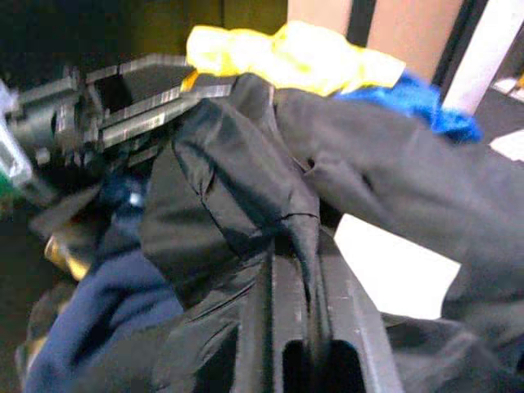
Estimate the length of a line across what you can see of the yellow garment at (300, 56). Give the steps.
True size ≈ 21.0 cm
Edges: (188, 37), (401, 73)
Size in pixels = √((401 − 188)² + (73 − 37)²) = 216 px
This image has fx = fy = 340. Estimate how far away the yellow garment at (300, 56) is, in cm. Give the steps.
Distance from the camera = focal length × true size / size in pixels = 340 × 21.0 / 216 = 33.1 cm
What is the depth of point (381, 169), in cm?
16.9
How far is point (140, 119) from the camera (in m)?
0.163
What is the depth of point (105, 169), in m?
0.167
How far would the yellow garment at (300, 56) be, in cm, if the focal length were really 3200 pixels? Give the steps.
Distance from the camera = focal length × true size / size in pixels = 3200 × 21.0 / 216 = 311.1 cm
